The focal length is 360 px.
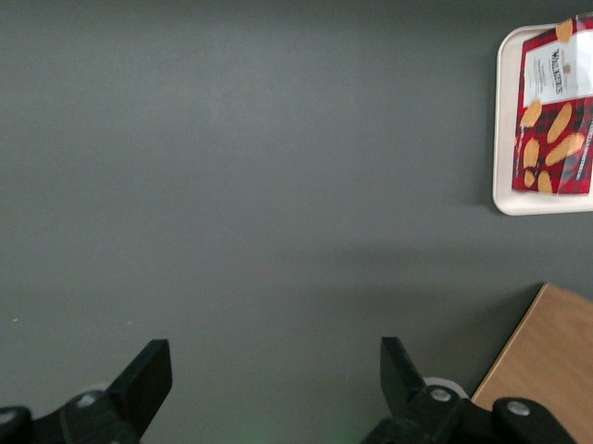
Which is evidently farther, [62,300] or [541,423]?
[62,300]

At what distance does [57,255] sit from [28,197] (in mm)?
105

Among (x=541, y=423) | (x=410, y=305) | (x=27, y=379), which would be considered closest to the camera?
(x=541, y=423)

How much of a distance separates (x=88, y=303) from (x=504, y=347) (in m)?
0.711

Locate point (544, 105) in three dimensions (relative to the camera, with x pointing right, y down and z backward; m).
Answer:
(0.330, -0.163, -0.480)

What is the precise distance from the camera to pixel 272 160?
1.829 ft

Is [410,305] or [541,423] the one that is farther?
[410,305]

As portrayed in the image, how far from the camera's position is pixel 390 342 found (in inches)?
5.45

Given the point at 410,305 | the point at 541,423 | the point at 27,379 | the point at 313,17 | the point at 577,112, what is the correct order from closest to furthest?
the point at 541,423
the point at 577,112
the point at 313,17
the point at 410,305
the point at 27,379

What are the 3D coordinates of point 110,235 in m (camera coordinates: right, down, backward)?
(-0.311, 0.014, -0.590)

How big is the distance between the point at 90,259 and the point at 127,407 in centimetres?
57.0

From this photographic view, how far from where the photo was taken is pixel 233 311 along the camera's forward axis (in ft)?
1.992

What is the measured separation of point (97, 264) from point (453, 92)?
2.062ft

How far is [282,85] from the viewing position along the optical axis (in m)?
0.536

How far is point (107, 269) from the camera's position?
602 mm

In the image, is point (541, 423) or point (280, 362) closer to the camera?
point (541, 423)

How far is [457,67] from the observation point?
0.522 m

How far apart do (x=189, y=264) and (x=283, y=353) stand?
0.726 ft

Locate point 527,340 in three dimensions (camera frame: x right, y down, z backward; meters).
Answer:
(0.352, 0.176, -0.549)

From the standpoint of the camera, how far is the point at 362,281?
0.589 m

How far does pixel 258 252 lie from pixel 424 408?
1.638ft

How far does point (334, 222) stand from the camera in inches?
22.51

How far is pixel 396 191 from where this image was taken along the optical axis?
1.835ft
